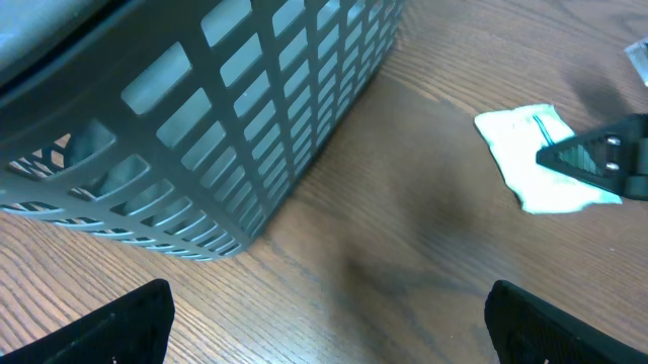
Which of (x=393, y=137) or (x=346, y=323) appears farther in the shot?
(x=393, y=137)

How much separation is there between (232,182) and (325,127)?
0.428 feet

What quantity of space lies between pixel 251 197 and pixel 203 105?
102 mm

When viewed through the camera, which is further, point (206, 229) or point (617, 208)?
point (617, 208)

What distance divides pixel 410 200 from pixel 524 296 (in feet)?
0.846

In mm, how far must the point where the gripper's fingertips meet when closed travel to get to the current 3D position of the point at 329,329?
211

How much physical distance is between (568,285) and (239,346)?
296 mm

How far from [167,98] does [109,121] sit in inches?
0.83

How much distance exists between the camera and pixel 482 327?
279mm

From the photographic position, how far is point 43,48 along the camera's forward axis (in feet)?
0.245

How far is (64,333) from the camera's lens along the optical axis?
0.065 m

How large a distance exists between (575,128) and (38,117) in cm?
44.9

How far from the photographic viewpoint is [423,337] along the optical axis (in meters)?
0.278

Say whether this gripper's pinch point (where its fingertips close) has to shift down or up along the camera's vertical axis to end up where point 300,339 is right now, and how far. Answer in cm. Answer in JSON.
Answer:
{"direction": "down", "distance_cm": 10.1}

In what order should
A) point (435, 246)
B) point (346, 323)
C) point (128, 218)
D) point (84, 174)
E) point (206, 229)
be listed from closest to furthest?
point (84, 174) < point (128, 218) < point (206, 229) < point (346, 323) < point (435, 246)

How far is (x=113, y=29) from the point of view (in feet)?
0.284

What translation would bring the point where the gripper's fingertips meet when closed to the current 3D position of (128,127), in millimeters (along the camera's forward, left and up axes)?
(14, 66, 52)

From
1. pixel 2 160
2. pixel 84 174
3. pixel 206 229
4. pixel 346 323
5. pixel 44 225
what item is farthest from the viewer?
pixel 44 225

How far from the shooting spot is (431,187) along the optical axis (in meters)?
0.337

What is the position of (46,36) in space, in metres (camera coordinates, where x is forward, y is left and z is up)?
(0.074, 0.064, 0.033)

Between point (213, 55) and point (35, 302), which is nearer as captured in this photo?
point (213, 55)

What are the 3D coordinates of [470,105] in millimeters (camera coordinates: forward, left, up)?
(380, -167, 89)

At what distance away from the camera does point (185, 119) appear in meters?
0.132

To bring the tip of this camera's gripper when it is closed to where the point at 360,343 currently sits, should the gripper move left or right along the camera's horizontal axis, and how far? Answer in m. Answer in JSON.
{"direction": "right", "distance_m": 0.030}

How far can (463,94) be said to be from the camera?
0.388 metres

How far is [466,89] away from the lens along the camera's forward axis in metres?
0.391

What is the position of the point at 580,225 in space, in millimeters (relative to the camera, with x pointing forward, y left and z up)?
(314, -245, -42)
